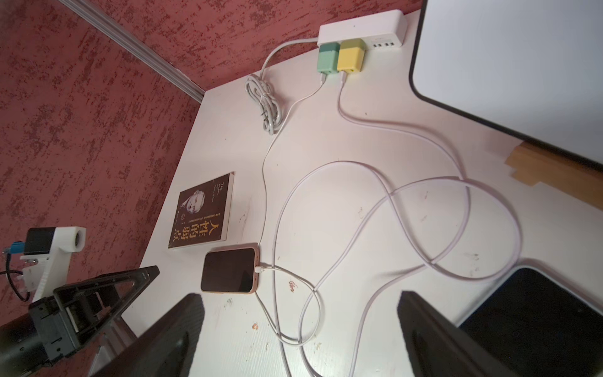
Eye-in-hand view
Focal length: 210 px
camera to pixel <296, 344> distance pls 11.7 inches.
which of pixel <84, 66> and pixel <366, 115> does the camera see from farther away Pixel <84, 66>.
I want the depth gap: how far behind pixel <335, 288> is pixel <234, 356>? 2.2 inches.
